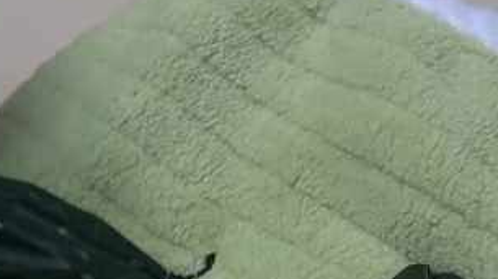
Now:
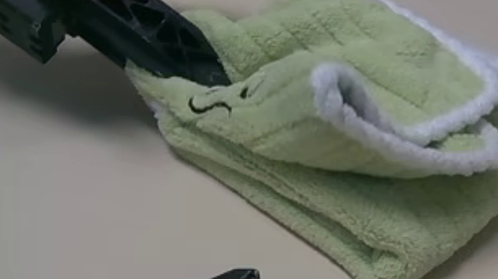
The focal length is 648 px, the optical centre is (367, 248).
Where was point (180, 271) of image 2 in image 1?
out of view
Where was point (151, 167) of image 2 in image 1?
out of view
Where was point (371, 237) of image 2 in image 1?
out of view
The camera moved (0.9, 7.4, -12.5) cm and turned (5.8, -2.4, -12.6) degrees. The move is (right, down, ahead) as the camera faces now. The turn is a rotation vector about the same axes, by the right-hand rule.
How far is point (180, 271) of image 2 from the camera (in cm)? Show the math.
Same point in image 1: out of view, so can't triangulate
Depth by eye ≈ 21.4 cm
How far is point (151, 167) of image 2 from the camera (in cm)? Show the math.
Same point in image 1: out of view, so can't triangulate
Depth by eye ≈ 25.3 cm
